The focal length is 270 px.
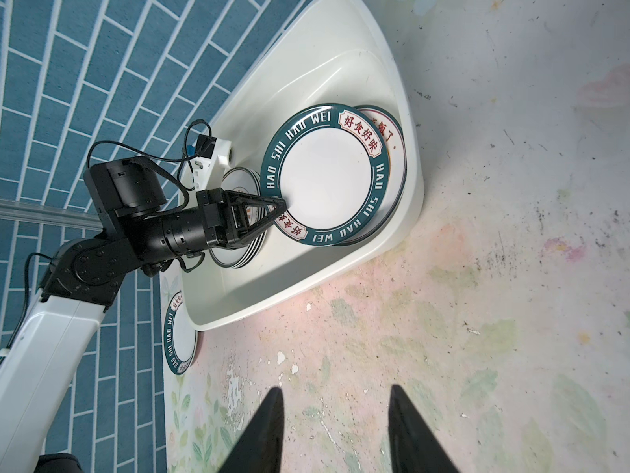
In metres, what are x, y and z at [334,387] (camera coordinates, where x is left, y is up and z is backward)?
(-0.028, -0.194, -0.358)

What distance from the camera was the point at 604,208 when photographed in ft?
0.676

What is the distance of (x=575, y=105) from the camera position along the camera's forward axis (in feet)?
0.749

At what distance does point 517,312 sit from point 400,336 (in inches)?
4.76

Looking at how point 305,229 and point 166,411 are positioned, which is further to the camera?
point 166,411

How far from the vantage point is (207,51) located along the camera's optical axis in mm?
481

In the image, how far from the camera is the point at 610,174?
20.7cm

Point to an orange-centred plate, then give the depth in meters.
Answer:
[390,131], 0.326 meters

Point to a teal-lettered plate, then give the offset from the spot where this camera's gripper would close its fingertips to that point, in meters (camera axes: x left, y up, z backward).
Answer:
[327, 175], offset (-0.013, 0.129, -0.271)

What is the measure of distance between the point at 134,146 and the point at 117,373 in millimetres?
532

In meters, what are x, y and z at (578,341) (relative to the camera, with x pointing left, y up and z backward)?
(-0.220, -0.081, -0.205)

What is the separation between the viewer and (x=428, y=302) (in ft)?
0.950

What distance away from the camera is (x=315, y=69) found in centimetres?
42.5

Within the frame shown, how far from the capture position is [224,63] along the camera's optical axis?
0.505 meters

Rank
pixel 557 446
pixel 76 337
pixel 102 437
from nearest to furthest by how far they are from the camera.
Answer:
pixel 557 446
pixel 76 337
pixel 102 437

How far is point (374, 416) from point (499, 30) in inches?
16.94

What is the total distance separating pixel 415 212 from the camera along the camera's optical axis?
268mm

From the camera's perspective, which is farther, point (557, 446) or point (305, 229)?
point (305, 229)

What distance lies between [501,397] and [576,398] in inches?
2.17
